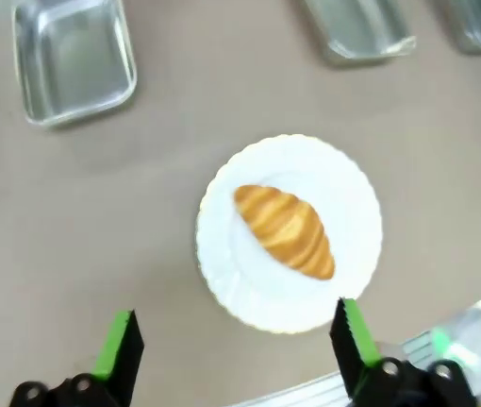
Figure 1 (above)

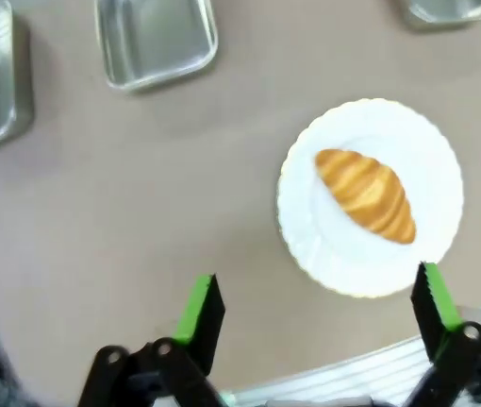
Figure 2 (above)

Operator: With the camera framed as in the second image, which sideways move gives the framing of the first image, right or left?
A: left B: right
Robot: B
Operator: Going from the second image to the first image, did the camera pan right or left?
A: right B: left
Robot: A
